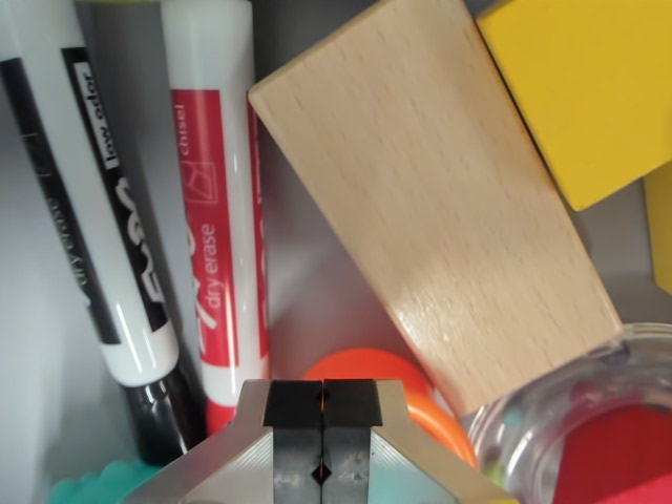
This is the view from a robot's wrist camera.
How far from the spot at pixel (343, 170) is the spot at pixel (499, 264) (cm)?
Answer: The real-world distance between the spot at pixel (499, 264) and the spot at pixel (343, 170) is approximately 4.0 centimetres.
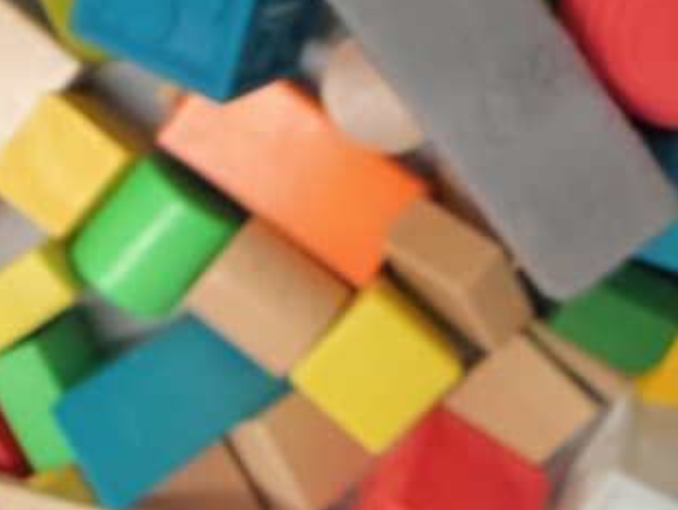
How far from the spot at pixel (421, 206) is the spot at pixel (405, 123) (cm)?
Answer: The real-world distance between the spot at pixel (405, 123) and the spot at pixel (421, 206) is approximately 3.6 centimetres.
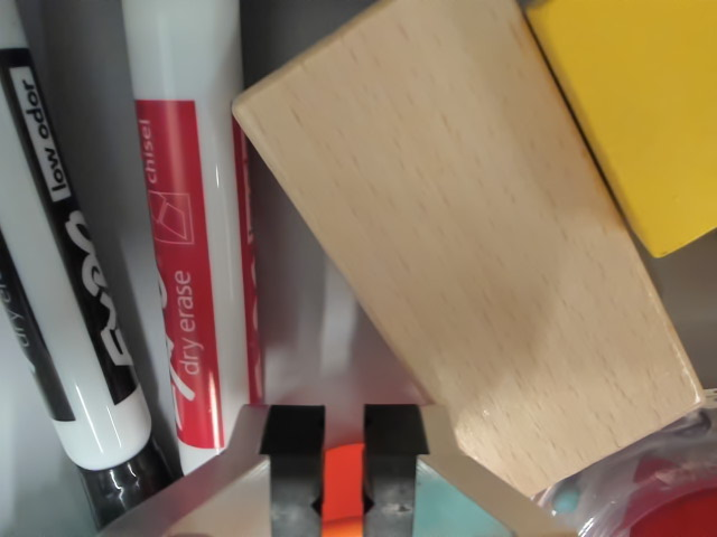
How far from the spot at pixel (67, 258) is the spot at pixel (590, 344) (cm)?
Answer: The real-world distance between the spot at pixel (590, 344) and the spot at pixel (67, 258) is approximately 9.2 centimetres.
